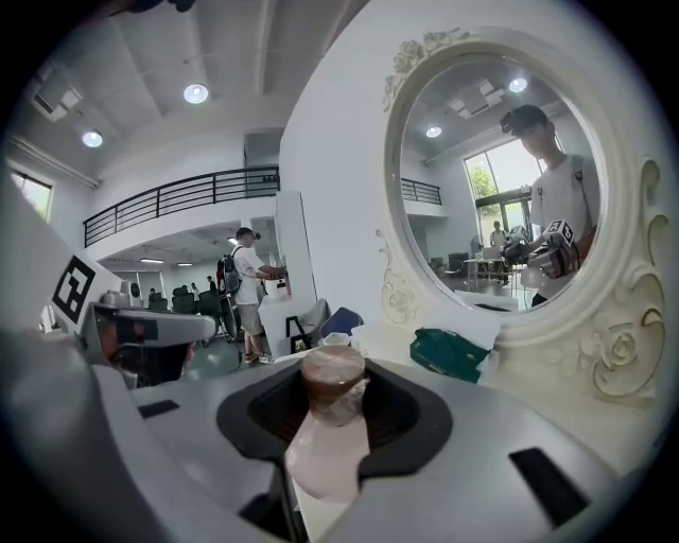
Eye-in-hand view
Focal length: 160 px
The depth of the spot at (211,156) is 2.74 m.
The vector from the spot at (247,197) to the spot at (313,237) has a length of 2.87 m.
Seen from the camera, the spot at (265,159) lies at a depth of 3.45 m.
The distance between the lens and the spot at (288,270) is 1.55 m.
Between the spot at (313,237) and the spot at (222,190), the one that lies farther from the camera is the spot at (222,190).
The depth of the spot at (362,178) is 0.51 m.
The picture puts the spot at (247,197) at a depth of 3.04 m.
